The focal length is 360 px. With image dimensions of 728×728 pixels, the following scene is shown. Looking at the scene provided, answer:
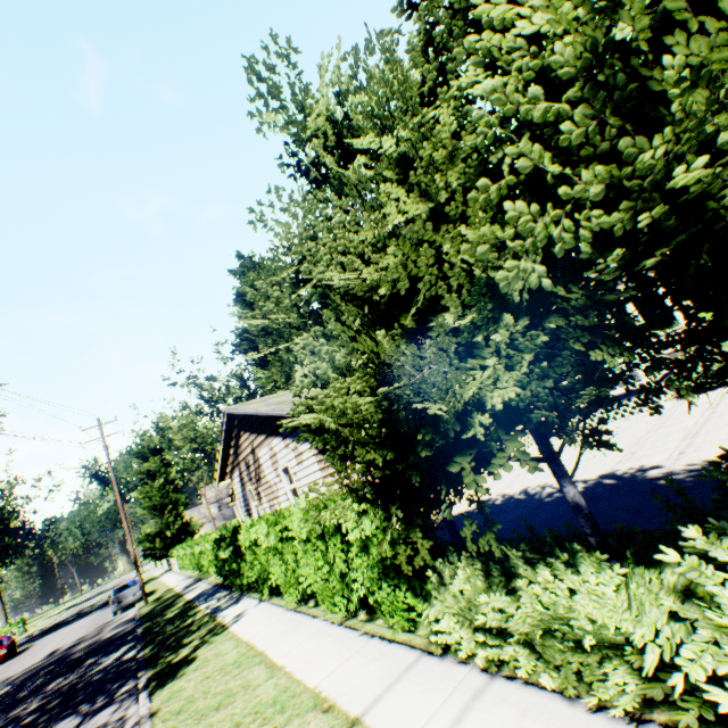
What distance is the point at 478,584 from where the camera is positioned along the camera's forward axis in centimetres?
457

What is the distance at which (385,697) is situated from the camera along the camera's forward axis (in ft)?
14.1

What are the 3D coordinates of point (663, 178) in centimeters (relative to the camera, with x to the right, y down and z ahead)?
(139, -86, 169)

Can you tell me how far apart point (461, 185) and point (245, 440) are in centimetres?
1449

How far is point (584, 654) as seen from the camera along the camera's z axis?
335 centimetres

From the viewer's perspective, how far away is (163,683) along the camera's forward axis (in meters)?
7.92

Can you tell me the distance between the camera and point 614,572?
3477mm

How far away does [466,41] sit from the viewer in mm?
2119

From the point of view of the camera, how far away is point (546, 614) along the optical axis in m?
3.47

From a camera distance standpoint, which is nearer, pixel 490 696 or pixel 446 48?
pixel 446 48

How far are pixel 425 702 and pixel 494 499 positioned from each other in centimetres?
758

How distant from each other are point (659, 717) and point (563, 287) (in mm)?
3338

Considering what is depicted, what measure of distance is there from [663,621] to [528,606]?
49.1 inches

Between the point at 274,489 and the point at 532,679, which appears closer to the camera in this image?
the point at 532,679

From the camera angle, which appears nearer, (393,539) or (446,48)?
(446,48)

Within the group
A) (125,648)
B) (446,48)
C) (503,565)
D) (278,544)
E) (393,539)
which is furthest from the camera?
(125,648)

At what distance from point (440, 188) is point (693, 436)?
30.9 feet

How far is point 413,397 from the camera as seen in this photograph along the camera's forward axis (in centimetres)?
334

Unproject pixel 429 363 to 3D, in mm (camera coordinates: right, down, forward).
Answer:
(481, -4, 2676)

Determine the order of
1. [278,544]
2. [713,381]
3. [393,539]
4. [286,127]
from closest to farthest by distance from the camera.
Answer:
1. [286,127]
2. [393,539]
3. [278,544]
4. [713,381]

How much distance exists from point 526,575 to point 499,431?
174 cm

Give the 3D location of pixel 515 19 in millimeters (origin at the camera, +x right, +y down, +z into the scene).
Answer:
(929, -2105, 2227)

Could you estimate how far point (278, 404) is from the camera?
467 inches
